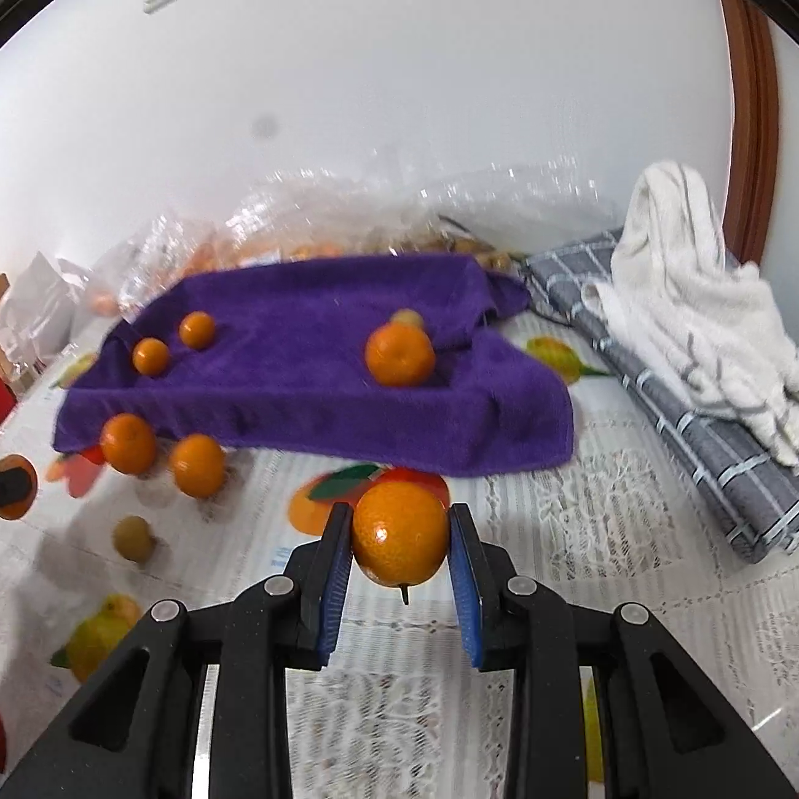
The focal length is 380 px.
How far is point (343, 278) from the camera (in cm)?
34.9
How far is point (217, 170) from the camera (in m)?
0.40
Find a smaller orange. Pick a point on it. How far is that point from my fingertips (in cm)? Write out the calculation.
Where the fingertips would meet: at (402, 523), depth ~ 12.9 cm
Smaller orange: at (400, 532), depth ~ 10.3 cm
Forward = object depth - fingertip depth = 10.3 - 12.9 = -2.6 cm
Right of the fingertips ~ -0.1 cm
Down from the fingertips ~ -0.5 cm
Straight-line distance = sqrt(forward**2 + right**2 + down**2) = sqrt((-2.6)**2 + (-0.1)**2 + (-0.5)**2) = 2.6 cm
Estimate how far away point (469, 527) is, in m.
0.10
